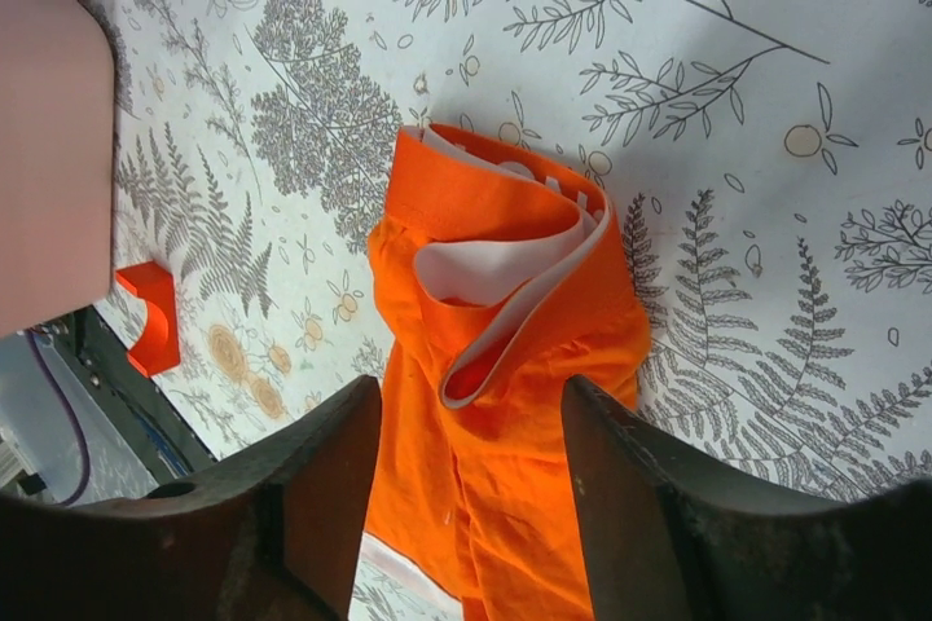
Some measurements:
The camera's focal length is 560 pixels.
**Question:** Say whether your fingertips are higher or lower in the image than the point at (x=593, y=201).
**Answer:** Lower.

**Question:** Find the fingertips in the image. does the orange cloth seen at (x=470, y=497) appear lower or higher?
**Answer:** Lower.

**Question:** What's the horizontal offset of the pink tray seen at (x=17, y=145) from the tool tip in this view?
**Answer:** Left by 24.4 centimeters.

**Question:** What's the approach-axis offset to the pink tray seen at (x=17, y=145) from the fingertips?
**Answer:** 17.8 centimeters.

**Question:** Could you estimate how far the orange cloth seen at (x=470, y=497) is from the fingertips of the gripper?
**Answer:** 7.9 centimeters.

